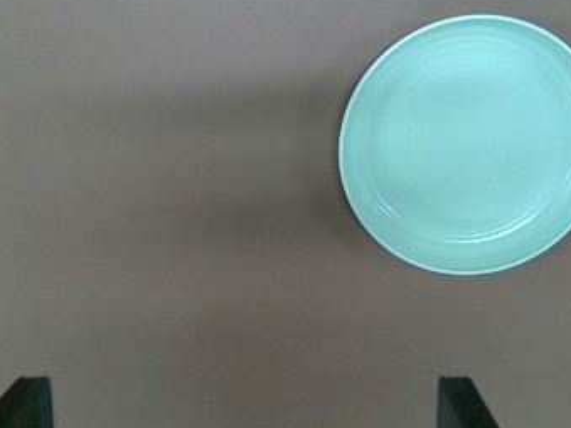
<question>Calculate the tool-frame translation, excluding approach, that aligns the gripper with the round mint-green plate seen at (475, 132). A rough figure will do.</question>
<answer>6 inches right; 2 inches up</answer>
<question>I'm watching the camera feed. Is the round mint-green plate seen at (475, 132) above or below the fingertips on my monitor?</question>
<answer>above</answer>
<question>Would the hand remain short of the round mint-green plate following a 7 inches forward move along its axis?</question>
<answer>yes</answer>
